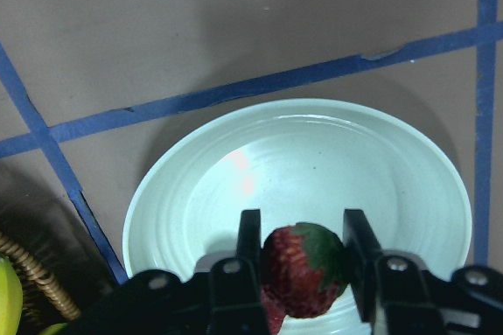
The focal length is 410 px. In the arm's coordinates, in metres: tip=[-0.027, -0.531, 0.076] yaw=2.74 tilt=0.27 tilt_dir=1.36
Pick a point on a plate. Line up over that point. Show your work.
Plate: pixel (296, 159)
Going straight down, the gripper lands at: (304, 231)
Error right in the picture ≈ 0.003 m
Error up in the picture ≈ -0.009 m (measured in the arm's xy plane; from this camera angle, the point appears above the landing spot)
Picture right, in the arm's axes = (cos(yaw), sin(yaw)) = (cos(2.74), sin(2.74)) = (-0.920, 0.391)
Picture up, in the arm's axes = (-sin(yaw), cos(yaw)) = (-0.391, -0.920)
Move = error right × picture right + error up × picture up = 0.003 × (-0.920, 0.391) + (-0.009) × (-0.391, -0.920) = (0.001, 0.009) m
Target = tip + move = (-0.027, -0.531) + (0.001, 0.009) = (-0.026, -0.522) m
Length of the move = √(0.001² + 0.009²) = 0.009 m
Already lined up (within 0.02 m)? 0.009 < 0.02, so yes
